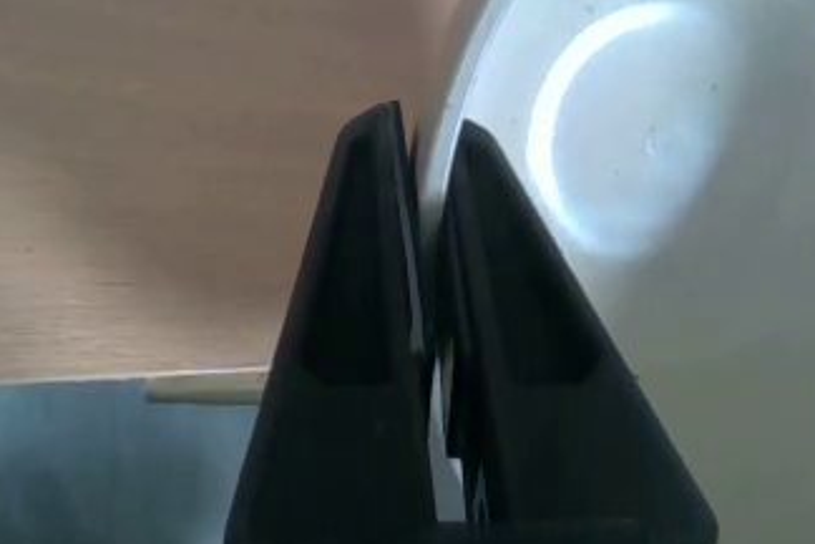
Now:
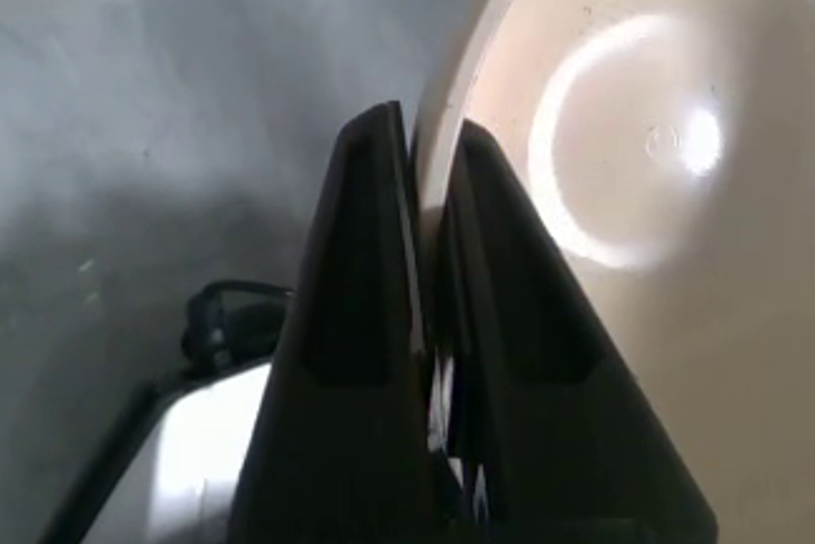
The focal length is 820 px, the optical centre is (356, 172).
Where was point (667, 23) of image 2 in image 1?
moved
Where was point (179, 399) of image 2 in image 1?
out of view
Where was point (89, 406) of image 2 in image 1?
out of view
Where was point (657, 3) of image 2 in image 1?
moved
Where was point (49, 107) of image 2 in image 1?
out of view
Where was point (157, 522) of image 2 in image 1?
out of view
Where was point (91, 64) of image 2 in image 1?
out of view
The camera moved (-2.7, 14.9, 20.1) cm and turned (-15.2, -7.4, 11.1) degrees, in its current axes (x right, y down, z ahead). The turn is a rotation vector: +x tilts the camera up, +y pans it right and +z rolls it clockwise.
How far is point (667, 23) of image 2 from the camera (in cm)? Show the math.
In image 1: it moved, so can't triangulate
Depth by eye: about 15.6 cm
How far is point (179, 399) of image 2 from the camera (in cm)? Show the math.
In image 1: out of view, so can't triangulate
Depth by eye: about 49.6 cm
